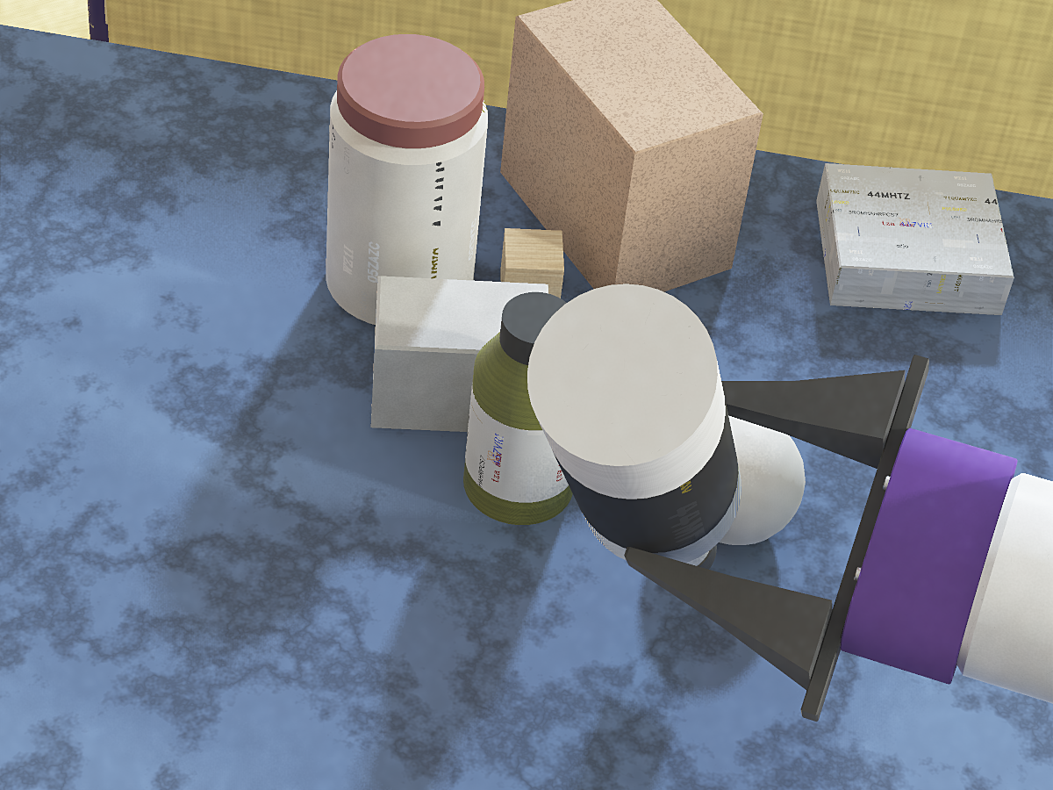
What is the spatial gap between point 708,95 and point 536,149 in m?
0.10

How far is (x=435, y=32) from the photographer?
1597mm

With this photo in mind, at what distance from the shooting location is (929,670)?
78.5 cm

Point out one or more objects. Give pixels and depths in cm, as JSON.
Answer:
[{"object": "box", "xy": [913, 240], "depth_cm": 109.4}]

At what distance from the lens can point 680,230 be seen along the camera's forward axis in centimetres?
106.5

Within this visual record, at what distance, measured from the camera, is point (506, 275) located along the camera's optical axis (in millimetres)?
1060

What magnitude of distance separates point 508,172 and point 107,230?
19.8cm

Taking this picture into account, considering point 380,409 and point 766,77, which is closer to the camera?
point 380,409

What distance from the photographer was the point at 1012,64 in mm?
1541

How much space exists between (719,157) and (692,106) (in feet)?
0.09

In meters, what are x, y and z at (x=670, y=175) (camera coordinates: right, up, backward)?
(0.065, 0.099, -1.033)

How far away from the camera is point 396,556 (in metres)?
0.97

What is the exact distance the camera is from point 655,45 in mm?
1064

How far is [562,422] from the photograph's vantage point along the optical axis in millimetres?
716

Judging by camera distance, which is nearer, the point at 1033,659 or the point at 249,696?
the point at 1033,659

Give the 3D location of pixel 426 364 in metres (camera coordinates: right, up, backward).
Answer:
(-0.043, 0.013, -0.987)

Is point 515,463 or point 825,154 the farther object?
point 825,154

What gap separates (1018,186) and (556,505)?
73.7cm
